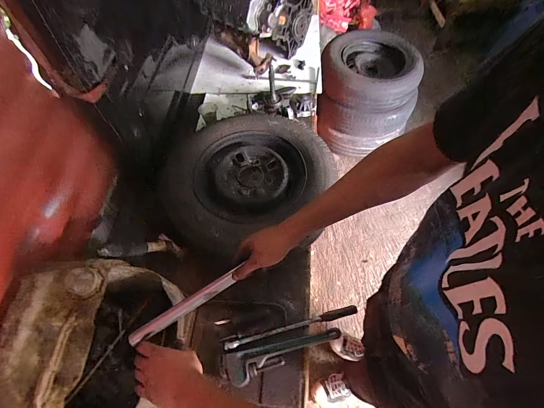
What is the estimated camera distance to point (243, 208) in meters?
0.868

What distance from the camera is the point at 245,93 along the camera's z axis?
123.8 centimetres

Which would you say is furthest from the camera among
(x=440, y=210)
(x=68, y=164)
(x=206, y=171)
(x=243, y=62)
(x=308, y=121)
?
(x=243, y=62)

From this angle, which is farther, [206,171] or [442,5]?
[442,5]

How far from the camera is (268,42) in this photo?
1.184 m

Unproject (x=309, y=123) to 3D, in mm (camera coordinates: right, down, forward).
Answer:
(146, -311, 1132)

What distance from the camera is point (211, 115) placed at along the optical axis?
108.8 cm

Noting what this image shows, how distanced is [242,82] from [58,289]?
1029 millimetres

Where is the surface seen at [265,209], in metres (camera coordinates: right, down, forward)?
(-0.019, 0.017, 0.896)

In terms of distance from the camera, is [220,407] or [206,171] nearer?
[220,407]

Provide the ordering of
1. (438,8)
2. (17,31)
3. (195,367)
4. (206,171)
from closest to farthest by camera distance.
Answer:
1. (195,367)
2. (17,31)
3. (206,171)
4. (438,8)

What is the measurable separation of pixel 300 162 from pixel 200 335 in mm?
566

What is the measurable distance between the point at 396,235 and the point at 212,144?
1125 millimetres

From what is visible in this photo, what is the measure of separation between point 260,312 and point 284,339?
0.300 feet

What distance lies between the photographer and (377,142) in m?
1.701

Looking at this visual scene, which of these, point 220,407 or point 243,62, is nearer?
point 220,407

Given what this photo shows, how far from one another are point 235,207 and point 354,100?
3.221 feet

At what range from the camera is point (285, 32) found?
121.3 cm

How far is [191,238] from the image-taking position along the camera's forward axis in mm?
869

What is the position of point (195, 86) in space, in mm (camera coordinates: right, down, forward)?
(-331, -505, 1268)

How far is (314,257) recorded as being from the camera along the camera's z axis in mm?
1525

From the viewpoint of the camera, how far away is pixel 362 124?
1.575 meters

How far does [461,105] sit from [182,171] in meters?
0.710
